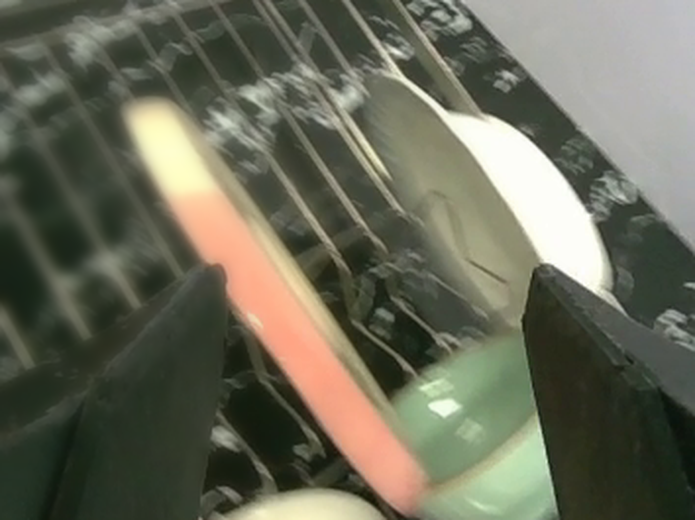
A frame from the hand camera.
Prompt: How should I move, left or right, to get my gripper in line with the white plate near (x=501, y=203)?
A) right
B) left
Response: A)

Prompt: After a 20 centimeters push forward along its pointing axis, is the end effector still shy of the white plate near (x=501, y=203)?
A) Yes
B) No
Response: B)

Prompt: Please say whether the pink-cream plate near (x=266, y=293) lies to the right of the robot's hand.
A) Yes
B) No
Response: B)

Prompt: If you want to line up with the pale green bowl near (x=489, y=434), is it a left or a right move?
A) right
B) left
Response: A)

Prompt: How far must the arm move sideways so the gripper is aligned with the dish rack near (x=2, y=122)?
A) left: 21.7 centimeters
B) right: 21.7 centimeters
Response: A)

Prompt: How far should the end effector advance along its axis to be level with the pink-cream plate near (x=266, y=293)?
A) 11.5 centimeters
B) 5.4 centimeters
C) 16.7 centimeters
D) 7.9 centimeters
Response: B)

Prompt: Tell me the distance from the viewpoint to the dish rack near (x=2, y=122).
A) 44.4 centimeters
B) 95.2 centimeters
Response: A)

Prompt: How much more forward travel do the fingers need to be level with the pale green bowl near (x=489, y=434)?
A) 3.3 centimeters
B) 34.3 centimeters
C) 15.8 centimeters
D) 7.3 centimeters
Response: D)

